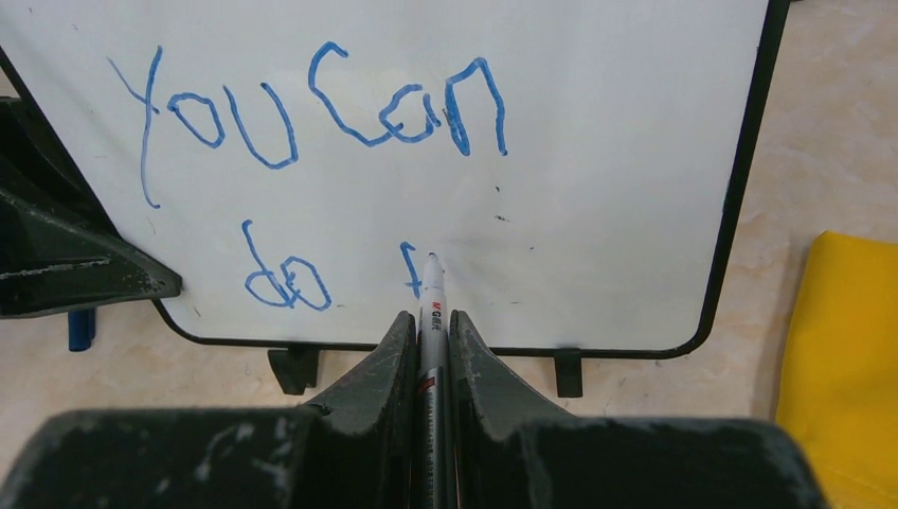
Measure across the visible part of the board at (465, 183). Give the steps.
Actual size ≈ 29.0 cm
Opposite edges: (88, 183), (744, 183)
Size in pixels = 744 − 88 = 656 px
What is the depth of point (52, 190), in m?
0.231
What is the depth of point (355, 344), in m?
0.252
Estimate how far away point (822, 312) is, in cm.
22.3
